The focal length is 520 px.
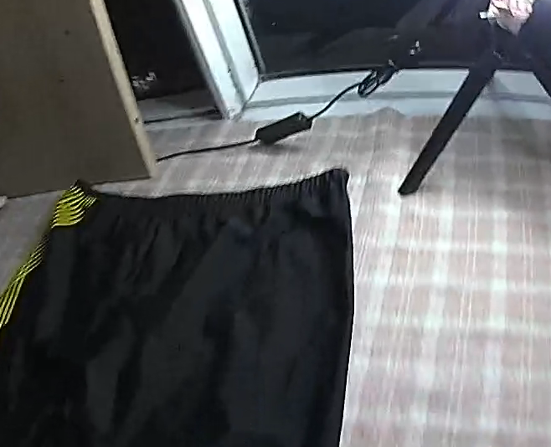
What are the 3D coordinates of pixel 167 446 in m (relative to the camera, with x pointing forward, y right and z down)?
(0.353, -0.084, 0.161)

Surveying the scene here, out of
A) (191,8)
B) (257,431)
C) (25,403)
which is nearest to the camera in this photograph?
(257,431)

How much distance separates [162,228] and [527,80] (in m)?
0.43

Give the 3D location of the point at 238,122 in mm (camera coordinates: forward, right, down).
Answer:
(634, -47, -126)

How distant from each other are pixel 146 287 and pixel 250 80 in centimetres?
30.6

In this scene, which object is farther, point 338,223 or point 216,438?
point 338,223

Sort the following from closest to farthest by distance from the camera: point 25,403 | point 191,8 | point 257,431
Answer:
point 257,431
point 25,403
point 191,8

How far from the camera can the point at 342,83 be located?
1.994 feet

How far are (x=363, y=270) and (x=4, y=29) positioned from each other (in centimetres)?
51.2

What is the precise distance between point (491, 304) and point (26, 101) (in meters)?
0.58

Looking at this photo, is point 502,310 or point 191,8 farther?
point 191,8

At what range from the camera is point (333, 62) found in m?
0.61

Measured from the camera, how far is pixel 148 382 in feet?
1.31

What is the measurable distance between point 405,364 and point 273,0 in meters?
0.45

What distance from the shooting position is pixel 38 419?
0.41m

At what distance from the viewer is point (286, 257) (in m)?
0.45

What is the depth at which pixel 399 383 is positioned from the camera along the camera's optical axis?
333 mm

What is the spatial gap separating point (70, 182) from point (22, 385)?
304 millimetres

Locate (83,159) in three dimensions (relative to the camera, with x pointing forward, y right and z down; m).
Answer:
(0.633, -0.245, -0.091)

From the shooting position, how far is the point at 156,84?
702 mm

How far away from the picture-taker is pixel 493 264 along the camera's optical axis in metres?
0.38

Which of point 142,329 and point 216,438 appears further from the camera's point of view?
point 142,329

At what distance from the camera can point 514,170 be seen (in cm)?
44.6
